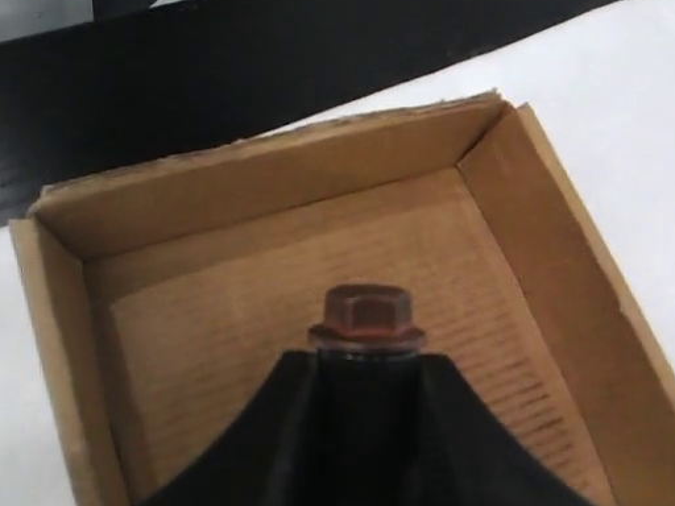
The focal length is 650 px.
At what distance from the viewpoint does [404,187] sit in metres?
0.23

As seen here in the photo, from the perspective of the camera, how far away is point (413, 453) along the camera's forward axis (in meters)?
0.11

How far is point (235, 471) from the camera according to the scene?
7.8 cm

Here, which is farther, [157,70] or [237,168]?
[157,70]

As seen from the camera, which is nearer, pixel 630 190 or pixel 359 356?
pixel 359 356

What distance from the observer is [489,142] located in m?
0.22

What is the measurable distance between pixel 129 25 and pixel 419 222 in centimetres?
12.8

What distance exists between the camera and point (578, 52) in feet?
0.92

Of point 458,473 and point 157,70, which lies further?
point 157,70

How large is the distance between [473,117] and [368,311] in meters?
0.12

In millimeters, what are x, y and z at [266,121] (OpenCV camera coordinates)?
(-26, -48, 237)

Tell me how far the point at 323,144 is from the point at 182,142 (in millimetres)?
60

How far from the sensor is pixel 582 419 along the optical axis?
0.22 metres

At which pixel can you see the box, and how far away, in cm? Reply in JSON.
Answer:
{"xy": [555, 266], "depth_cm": 21.1}

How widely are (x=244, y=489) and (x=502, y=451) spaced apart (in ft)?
0.11

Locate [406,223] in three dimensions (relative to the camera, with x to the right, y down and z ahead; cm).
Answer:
(2.5, -1.1, 22.9)

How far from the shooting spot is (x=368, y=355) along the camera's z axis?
0.10 metres

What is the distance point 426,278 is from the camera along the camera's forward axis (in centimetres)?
22.4
